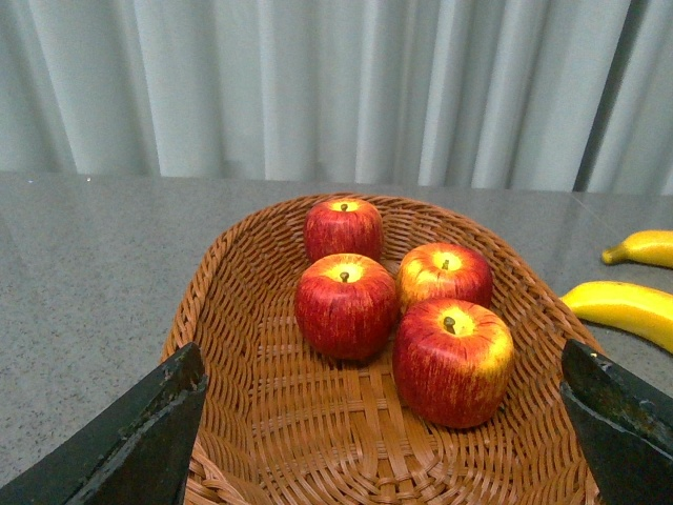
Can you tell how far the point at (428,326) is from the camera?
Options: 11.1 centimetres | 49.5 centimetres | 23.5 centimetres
23.5 centimetres
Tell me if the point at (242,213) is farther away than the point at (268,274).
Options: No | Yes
Yes
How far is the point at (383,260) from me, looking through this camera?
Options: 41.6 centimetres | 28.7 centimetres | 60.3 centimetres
41.6 centimetres
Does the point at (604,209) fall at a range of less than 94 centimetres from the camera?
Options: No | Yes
Yes
